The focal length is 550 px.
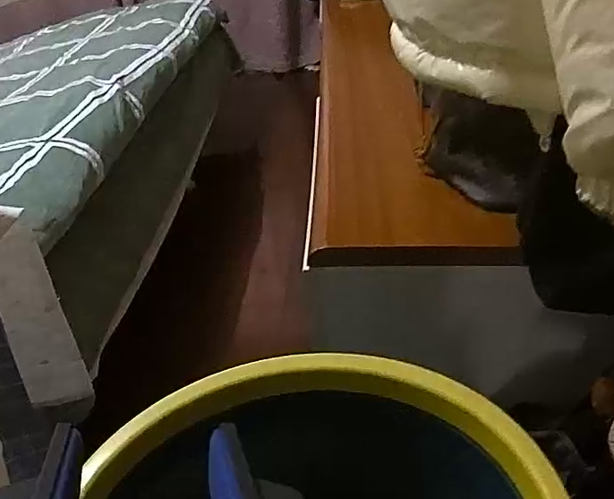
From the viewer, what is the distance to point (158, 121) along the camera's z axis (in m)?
1.30

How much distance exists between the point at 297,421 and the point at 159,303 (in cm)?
131.3

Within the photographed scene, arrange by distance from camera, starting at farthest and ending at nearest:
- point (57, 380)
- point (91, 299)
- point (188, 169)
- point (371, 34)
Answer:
point (188, 169), point (371, 34), point (91, 299), point (57, 380)

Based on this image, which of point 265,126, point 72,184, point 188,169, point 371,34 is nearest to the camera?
point 72,184

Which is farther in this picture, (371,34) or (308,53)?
(308,53)

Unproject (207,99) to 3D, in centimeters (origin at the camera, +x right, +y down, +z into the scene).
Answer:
(-30.3, -48.5, 171.4)

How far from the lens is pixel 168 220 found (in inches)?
52.48

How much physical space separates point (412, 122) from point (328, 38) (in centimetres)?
54.6

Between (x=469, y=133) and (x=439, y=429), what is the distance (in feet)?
1.36

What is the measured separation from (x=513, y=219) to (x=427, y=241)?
0.371 feet

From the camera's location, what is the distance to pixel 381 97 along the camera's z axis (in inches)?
35.68

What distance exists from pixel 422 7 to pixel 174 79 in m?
1.24

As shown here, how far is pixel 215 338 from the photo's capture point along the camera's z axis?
4.629 feet

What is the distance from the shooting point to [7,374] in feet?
1.55

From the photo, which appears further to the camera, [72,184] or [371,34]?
[371,34]

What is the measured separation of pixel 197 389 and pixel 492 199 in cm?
44.7

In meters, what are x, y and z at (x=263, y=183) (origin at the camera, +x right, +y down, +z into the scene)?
(-0.157, -0.246, 2.043)

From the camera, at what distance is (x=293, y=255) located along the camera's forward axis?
1670mm

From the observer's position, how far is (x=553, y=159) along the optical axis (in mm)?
309

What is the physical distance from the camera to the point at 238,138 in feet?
7.68

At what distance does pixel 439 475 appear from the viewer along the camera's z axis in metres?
0.27

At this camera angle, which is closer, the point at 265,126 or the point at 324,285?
the point at 324,285

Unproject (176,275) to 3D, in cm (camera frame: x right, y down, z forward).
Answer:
(-39.4, 7.8, 163.1)
